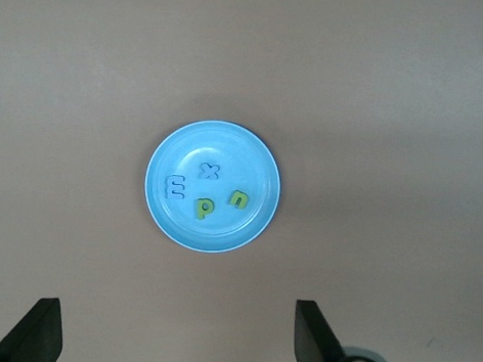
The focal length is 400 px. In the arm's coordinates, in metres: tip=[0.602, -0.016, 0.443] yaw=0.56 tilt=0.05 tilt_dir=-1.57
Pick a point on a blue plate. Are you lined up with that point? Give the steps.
Blue plate: at (212, 178)
Going straight down, the gripper lands at: (203, 176)
Gap right in the image ≈ 0.013 m
Gap up in the image ≈ -0.002 m
Image right, in the arm's axes = (cos(yaw), sin(yaw)) = (cos(0.56), sin(0.56)) = (0.847, 0.531)
Image up, in the arm's axes = (-sin(yaw), cos(yaw)) = (-0.531, 0.847)
Move = gap right × image right + gap up × image up = 0.013 × (0.847, 0.531) + (-0.002) × (-0.531, 0.847) = (0.012, 0.005) m
New position = tip + move = (0.602, -0.016) + (0.012, 0.005) = (0.614, -0.011) m
Distance to move = √(0.012² + 0.005²) = 0.013 m
Lined up (within 0.02 m)? 0.013 < 0.02, so yes
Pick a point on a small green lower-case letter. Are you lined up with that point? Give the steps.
Small green lower-case letter: at (205, 205)
Going straight down, the gripper lands at: (203, 176)
Gap right in the image ≈ 0.001 m
Gap up in the image ≈ -0.043 m
Image right, in the arm's axes = (cos(yaw), sin(yaw)) = (cos(0.56), sin(0.56)) = (0.847, 0.531)
Image up, in the arm's axes = (-sin(yaw), cos(yaw)) = (-0.531, 0.847)
Move = gap right × image right + gap up × image up = 0.001 × (0.847, 0.531) + (-0.043) × (-0.531, 0.847) = (0.024, -0.036) m
New position = tip + move = (0.602, -0.016) + (0.024, -0.036) = (0.626, -0.052) m
Distance to move = √(0.024² + (-0.036)²) = 0.043 m
Lined up (within 0.02 m)? 0.043 ≥ 0.02, so no
